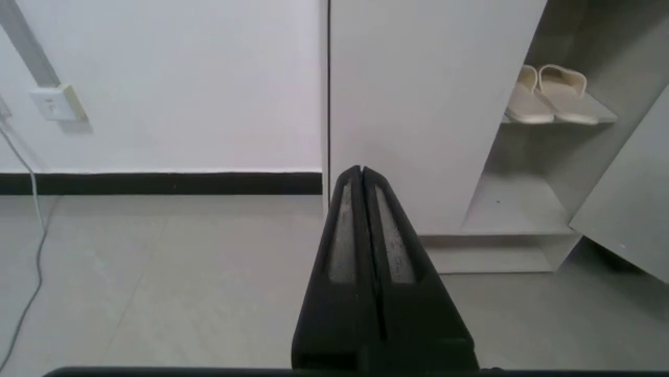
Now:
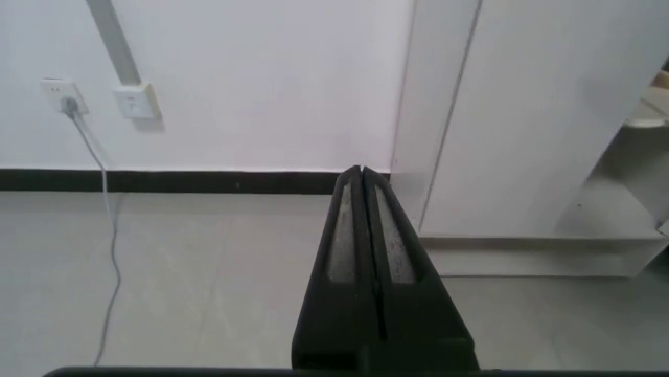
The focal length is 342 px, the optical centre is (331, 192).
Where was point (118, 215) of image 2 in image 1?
[51, 218]
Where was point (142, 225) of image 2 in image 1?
[73, 227]
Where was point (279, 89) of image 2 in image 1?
[198, 90]
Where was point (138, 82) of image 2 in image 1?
[57, 84]
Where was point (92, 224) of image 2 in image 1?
[22, 227]
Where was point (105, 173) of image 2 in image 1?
[33, 176]
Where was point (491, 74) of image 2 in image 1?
[357, 71]
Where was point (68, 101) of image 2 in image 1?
out of view
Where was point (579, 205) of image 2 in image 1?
[498, 202]
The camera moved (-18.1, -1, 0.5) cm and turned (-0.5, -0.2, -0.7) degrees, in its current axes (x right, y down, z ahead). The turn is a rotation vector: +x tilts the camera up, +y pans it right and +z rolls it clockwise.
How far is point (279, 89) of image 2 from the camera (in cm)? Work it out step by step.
Match in image 1: (198, 90)
Lens distortion: small
Corrected for the turn = (198, 90) rotated by (0.5, 0.2, 0.7) degrees = (200, 85)
Shift in x = 200 - 279 = -79 px
Pixels from centre = 200 - 331 = -131 px
Depth = (focal length * move right - pixels from centre * move ahead) / shift = (342 * (-18.1) - (-131) * 0.5) / (-79) = (-6190.2 - (-65.5)) / (-79) = -6124.7 / (-79) = 77.5 cm
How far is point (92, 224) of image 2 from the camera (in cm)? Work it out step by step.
Match in image 1: (22, 227)
Lens distortion: small
Corrected for the turn = (22, 227) rotated by (0.5, 0.2, 0.7) degrees = (24, 220)
Shift in x = 24 - 92 = -68 px
Pixels from centre = 24 - 331 = -307 px
Depth = (focal length * move right - pixels from centre * move ahead) / shift = (342 * (-18.1) - (-307) * 0.5) / (-68) = (-6190.2 - (-153.5)) / (-68) = -6036.7 / (-68) = 88.8 cm
